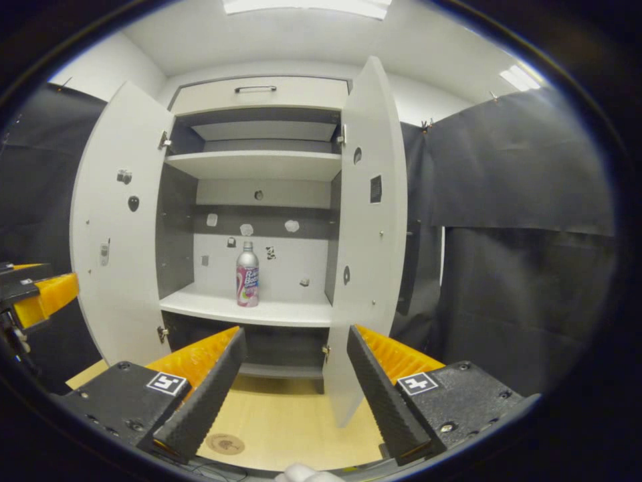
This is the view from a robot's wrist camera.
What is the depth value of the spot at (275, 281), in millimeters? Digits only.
753
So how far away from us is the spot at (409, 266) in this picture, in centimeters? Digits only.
27.1
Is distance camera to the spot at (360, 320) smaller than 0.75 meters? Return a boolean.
true
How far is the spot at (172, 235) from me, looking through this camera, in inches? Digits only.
20.5
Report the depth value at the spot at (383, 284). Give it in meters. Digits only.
0.255
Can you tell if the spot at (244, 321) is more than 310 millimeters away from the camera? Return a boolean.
true
